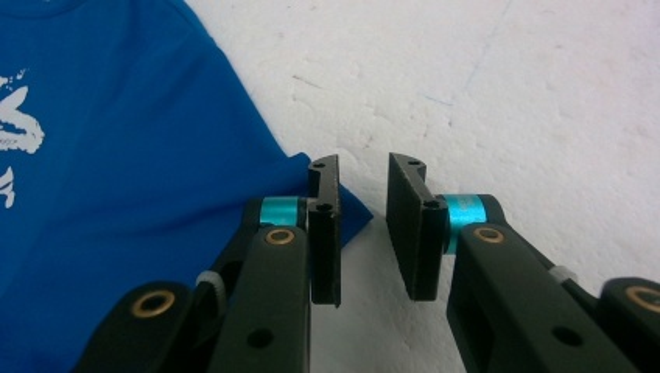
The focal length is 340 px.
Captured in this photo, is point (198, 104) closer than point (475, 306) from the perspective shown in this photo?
No

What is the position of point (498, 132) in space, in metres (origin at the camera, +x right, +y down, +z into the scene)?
(0.060, -0.019, 0.119)

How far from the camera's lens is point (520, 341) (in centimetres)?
4.6

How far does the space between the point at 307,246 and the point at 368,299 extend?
1.69 inches

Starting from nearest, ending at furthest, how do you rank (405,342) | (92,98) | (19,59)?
1. (405,342)
2. (92,98)
3. (19,59)

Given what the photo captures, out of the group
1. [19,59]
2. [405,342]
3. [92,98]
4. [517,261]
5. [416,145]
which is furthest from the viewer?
[19,59]

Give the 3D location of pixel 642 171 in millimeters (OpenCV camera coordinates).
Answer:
(99, -4, 106)

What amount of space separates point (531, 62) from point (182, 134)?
139 millimetres

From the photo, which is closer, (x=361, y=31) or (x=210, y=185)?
(x=210, y=185)

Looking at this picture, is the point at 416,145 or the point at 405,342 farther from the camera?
the point at 416,145

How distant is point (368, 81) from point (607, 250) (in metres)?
0.098

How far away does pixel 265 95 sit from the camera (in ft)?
0.462

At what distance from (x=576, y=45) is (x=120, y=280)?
187 millimetres

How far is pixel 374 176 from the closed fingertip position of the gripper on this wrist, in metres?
0.013

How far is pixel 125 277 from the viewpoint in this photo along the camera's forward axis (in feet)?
0.364

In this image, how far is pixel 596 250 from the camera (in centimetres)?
9.8

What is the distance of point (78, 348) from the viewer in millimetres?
101

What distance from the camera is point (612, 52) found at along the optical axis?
0.417 feet

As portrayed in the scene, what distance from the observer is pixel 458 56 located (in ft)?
0.445

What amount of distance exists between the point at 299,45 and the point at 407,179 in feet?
0.316

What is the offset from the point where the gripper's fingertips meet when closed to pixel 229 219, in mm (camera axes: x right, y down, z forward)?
(-43, 5, 3)

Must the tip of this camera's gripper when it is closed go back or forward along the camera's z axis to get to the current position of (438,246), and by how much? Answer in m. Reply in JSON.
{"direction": "back", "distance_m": 0.036}

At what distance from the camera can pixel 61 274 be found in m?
0.114

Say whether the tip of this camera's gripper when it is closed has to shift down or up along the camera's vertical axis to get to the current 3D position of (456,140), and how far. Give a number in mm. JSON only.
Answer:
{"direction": "up", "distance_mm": 23}

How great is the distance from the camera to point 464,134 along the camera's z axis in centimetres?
12.0

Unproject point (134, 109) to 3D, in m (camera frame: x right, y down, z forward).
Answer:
(-0.081, -0.032, 0.139)

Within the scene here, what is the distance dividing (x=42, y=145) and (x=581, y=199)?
0.672 ft
